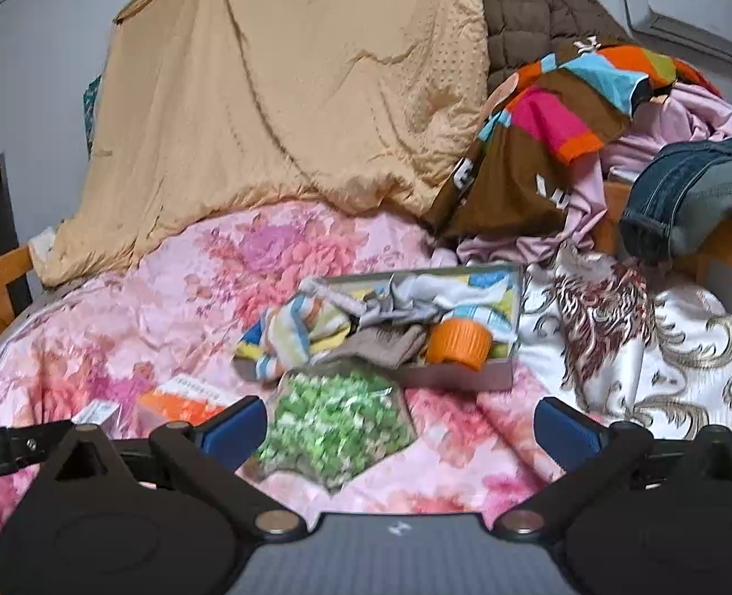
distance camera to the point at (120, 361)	53.5cm
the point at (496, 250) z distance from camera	63.3cm
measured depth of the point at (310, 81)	99.7cm
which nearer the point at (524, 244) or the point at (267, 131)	the point at (524, 244)
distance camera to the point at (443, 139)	79.4cm
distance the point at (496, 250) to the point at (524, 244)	6.1cm
